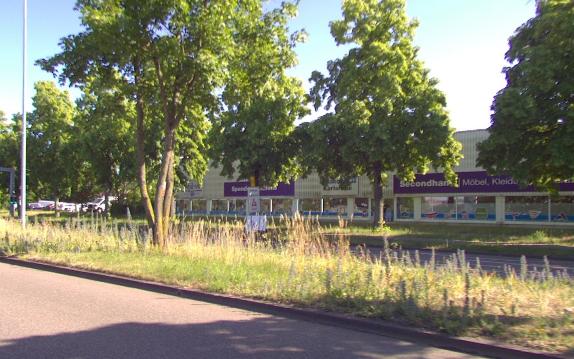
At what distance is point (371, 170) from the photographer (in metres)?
31.4

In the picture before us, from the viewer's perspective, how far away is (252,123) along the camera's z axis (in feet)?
103

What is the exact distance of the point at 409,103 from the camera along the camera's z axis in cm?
2637

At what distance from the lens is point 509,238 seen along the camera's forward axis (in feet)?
80.7

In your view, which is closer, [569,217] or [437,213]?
[569,217]

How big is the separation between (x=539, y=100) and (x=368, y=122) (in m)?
7.95

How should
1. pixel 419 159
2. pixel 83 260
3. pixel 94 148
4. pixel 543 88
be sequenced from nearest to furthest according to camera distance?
pixel 83 260 < pixel 543 88 < pixel 419 159 < pixel 94 148

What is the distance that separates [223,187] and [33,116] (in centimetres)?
2470

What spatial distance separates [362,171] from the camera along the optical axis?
31703 mm

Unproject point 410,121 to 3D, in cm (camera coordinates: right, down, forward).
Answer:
(667, -306, 2456)

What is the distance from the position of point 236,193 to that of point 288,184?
12.5 m

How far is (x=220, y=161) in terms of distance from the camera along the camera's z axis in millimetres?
29709

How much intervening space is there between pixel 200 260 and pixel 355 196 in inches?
1163

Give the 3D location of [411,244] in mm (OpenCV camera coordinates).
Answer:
(6149, 3147, 22237)

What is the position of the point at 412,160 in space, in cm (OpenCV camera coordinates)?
(800, -115, 2881)

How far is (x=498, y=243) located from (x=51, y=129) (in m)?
45.8

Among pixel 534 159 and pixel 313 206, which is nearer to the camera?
pixel 534 159

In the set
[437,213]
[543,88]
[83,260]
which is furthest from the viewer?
[437,213]

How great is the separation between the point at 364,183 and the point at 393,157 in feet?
42.4

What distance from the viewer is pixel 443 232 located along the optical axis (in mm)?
29777

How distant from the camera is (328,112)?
30875 millimetres

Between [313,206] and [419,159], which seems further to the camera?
[313,206]

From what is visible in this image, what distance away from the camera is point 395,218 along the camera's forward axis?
118 feet
